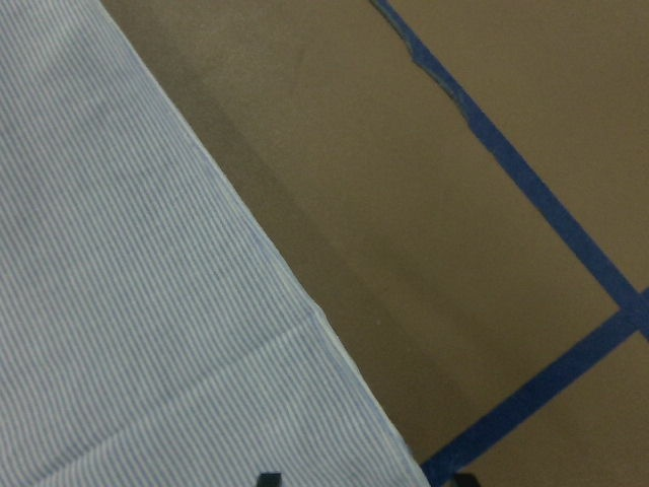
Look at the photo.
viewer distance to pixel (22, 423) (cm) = 17.8
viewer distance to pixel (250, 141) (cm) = 20.6
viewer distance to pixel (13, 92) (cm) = 21.0
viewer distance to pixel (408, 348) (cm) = 18.4
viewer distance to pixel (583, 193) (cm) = 19.7
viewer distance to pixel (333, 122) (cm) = 20.8
